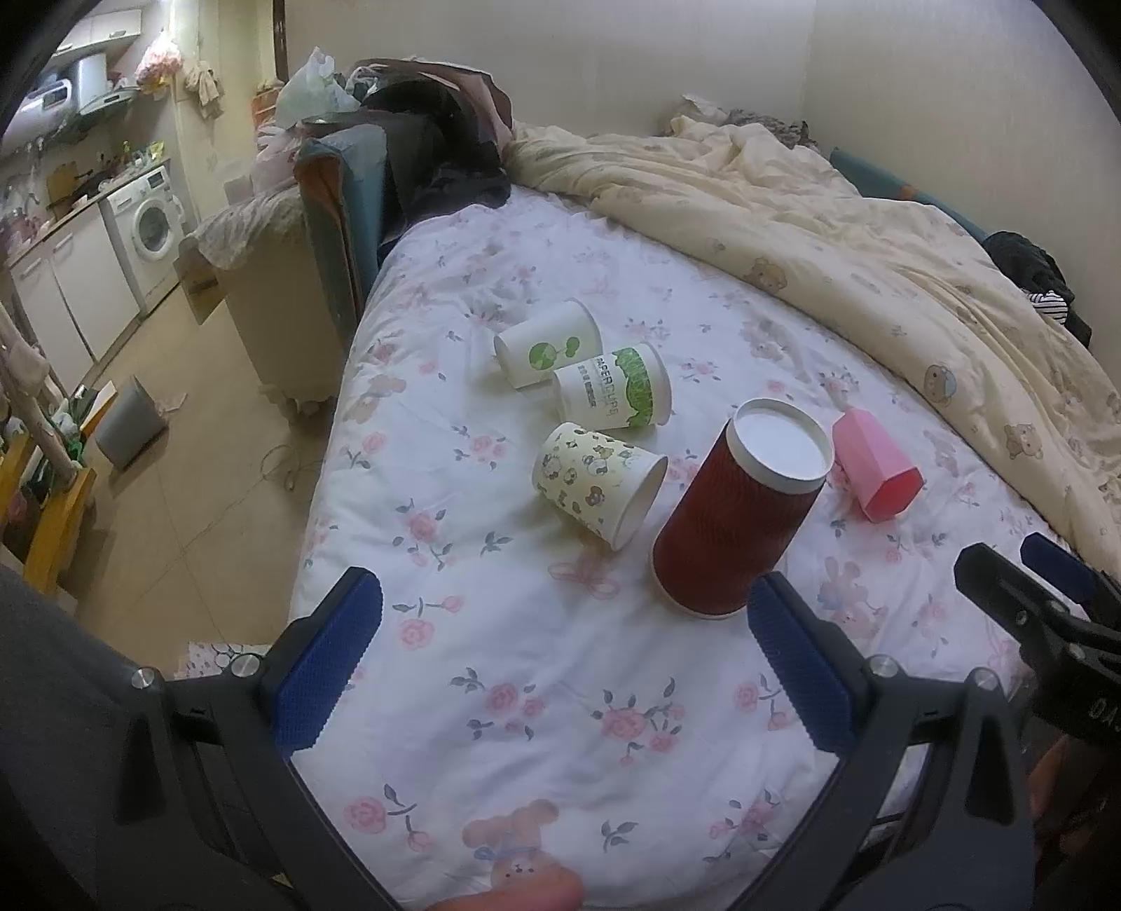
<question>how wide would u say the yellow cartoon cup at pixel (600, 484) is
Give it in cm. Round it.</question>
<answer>6 centimeters.</answer>
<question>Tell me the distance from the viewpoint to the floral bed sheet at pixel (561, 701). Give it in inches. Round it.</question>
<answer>8 inches.</answer>
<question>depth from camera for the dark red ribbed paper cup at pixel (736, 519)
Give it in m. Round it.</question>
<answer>0.21 meters.</answer>
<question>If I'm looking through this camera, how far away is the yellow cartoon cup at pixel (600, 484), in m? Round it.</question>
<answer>0.26 meters.</answer>
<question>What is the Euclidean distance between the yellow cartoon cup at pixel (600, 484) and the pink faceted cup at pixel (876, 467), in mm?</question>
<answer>243 millimeters.</answer>
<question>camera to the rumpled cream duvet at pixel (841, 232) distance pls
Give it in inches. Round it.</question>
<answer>27 inches.</answer>
